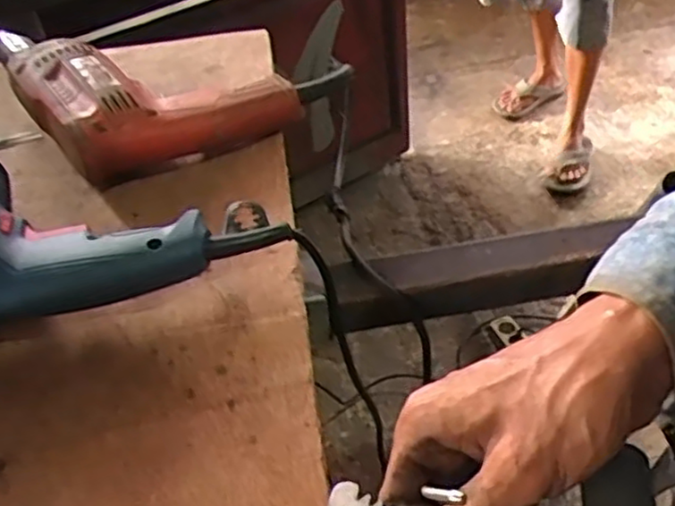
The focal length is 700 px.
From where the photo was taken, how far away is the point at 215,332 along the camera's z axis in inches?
16.02

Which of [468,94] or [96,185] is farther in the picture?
[468,94]

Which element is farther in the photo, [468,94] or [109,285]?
[468,94]

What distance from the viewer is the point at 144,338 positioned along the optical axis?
40.9cm

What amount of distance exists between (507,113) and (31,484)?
2.30m

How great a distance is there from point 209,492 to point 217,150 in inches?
11.06

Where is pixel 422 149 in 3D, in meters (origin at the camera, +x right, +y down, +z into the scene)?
(0.287, -0.349, 2.343)

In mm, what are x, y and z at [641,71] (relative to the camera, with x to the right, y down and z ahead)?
(1159, -694, 2612)

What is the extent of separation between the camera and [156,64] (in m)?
0.67

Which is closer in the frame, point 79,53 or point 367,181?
point 79,53

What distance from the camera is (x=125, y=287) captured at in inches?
15.77

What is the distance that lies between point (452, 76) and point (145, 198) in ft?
7.82

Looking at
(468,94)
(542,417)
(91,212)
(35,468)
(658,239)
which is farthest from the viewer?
(468,94)

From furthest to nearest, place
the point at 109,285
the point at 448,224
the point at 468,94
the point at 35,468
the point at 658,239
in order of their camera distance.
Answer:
the point at 468,94 > the point at 448,224 > the point at 109,285 > the point at 35,468 > the point at 658,239

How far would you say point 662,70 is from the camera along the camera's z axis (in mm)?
2608

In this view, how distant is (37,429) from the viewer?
37.1 cm

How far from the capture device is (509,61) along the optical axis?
2793 millimetres

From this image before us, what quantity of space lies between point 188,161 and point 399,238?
4.881 feet

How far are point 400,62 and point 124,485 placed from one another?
189.8 centimetres

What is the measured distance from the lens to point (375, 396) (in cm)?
152.0

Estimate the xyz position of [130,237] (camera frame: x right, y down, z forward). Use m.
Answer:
(-0.119, -0.009, 0.409)

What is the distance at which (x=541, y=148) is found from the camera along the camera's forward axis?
2293 mm

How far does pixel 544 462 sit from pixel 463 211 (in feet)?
6.08
